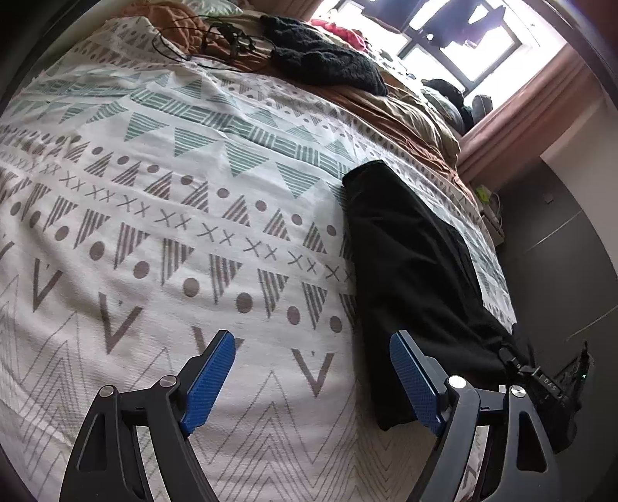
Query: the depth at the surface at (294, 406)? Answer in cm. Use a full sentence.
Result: The surface at (294, 406) is at a depth of 15.9 cm.
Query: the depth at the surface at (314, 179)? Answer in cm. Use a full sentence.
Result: The surface at (314, 179) is at a depth of 32.7 cm.
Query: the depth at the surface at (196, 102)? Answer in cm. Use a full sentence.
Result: The surface at (196, 102) is at a depth of 29.3 cm.
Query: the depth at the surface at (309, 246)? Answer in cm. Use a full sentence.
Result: The surface at (309, 246) is at a depth of 25.4 cm.
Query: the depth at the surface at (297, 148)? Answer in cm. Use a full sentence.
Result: The surface at (297, 148) is at a depth of 35.4 cm.
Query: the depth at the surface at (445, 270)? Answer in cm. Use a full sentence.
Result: The surface at (445, 270) is at a depth of 23.3 cm.
